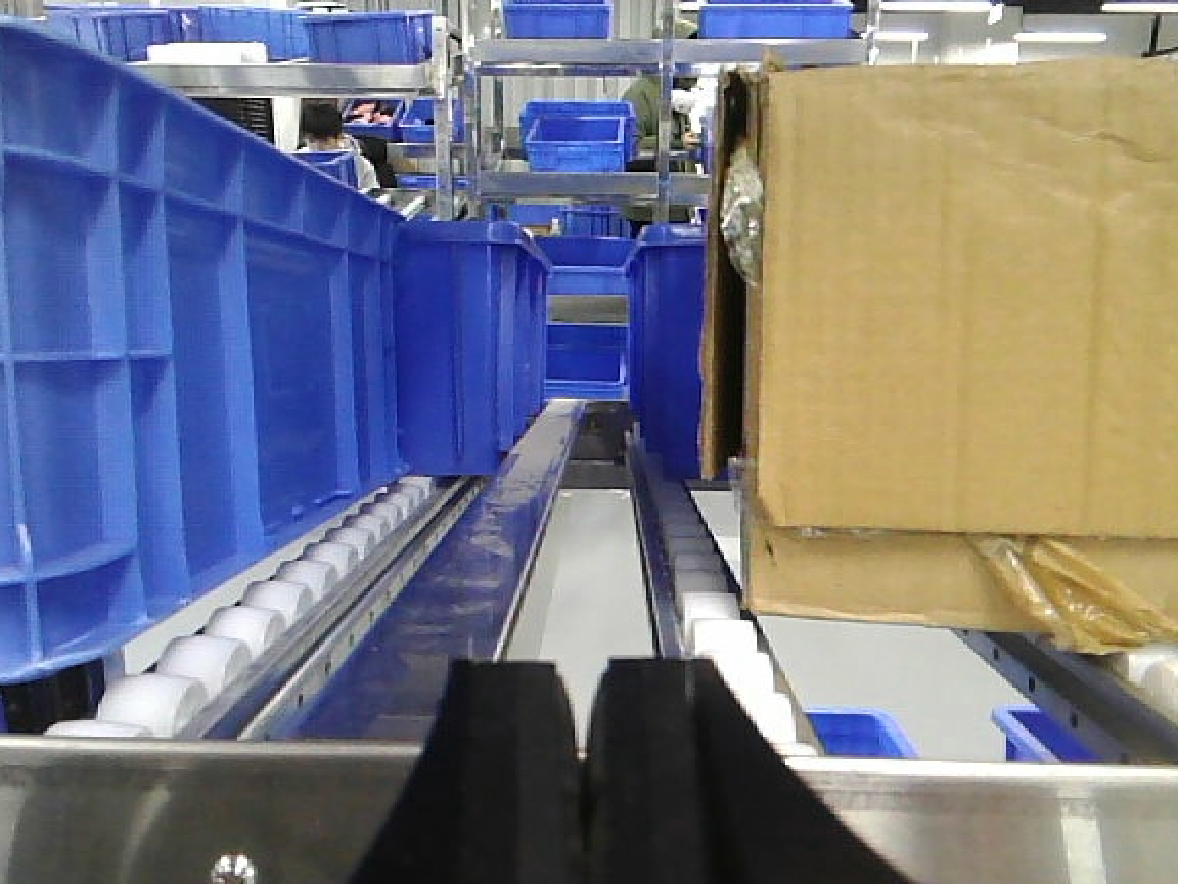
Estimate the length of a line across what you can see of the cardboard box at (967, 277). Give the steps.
True span ≈ 19.1 cm
Opposite edges: (967, 68), (967, 629)
Span in pixels = 629 − 68 = 561 px
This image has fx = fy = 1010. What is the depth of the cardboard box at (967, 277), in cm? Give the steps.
Distance = focal length × true span / span in pixels = 1010 × 19.1 / 561 = 34.4 cm
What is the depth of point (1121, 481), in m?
0.341
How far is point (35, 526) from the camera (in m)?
0.260
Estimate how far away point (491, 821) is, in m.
0.083
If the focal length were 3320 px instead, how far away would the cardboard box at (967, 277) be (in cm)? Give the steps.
Distance = focal length × true span / span in pixels = 3320 × 19.1 / 561 = 113.0 cm
